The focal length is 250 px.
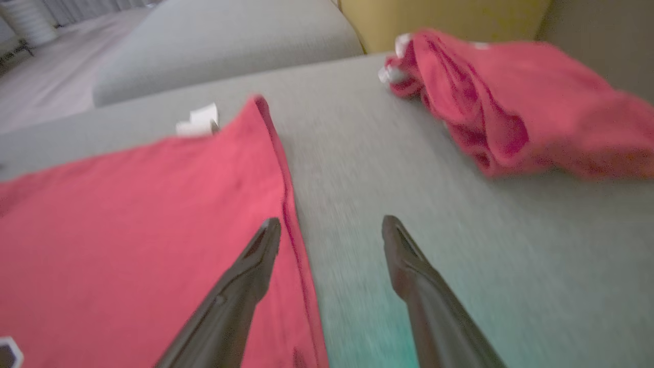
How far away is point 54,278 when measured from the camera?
0.132 m

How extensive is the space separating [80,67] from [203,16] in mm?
1789

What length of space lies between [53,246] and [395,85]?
0.274 m

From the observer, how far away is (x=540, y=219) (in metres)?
0.136

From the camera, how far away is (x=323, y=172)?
6.64 inches

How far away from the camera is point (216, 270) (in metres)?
0.129

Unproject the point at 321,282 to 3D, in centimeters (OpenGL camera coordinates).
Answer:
(-0.3, -3.9, -12.4)

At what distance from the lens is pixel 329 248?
0.440 ft

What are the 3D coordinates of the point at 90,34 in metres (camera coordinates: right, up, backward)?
(-2.184, 1.563, -2.179)

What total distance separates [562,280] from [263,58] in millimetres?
515

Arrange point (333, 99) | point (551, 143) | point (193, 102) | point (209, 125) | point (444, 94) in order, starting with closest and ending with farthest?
1. point (551, 143)
2. point (444, 94)
3. point (209, 125)
4. point (333, 99)
5. point (193, 102)

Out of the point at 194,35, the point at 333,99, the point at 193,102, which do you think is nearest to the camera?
the point at 333,99

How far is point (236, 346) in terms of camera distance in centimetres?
6.6

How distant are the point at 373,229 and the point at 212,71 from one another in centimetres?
47.2

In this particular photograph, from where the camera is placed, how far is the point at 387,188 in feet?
0.514

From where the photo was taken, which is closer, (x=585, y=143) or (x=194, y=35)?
(x=585, y=143)

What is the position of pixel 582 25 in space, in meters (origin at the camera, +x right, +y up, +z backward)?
(0.418, 0.291, -0.379)

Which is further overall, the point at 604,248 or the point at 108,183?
the point at 108,183

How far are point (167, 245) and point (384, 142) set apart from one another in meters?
0.155

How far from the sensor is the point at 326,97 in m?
0.233

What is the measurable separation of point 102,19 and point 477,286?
4.044 meters

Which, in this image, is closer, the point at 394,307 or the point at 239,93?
the point at 394,307

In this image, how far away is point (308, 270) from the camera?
0.412 feet
